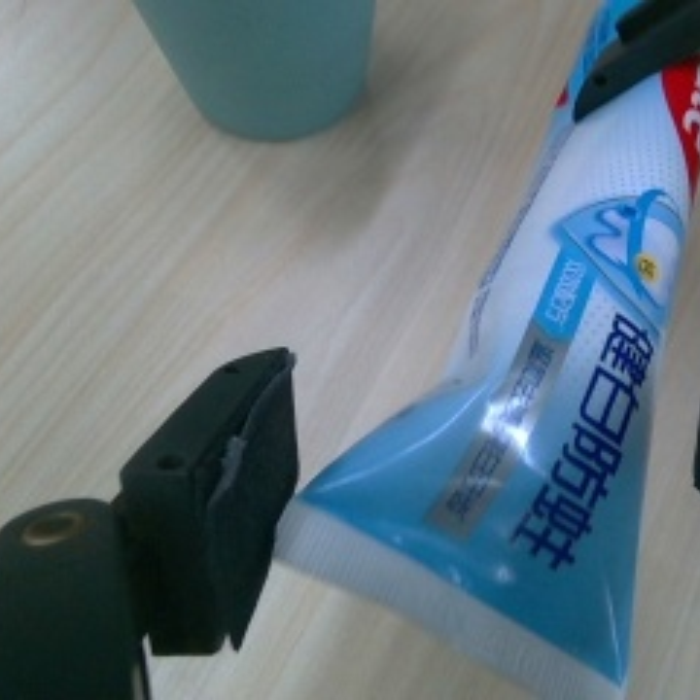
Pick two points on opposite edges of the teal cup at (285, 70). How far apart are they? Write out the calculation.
Real size ≈ 6.4 cm
Endpoints: (176, 70), (366, 70)
Apparent size = 366 − 176 = 190 px
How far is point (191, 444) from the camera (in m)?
0.071
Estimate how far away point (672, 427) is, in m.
0.221
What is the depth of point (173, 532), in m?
0.068
